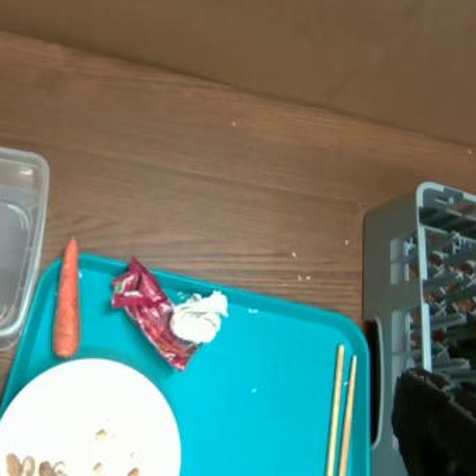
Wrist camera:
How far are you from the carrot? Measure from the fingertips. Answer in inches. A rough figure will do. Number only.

16

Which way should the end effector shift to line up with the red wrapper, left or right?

left

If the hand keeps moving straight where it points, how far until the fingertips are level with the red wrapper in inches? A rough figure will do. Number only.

14

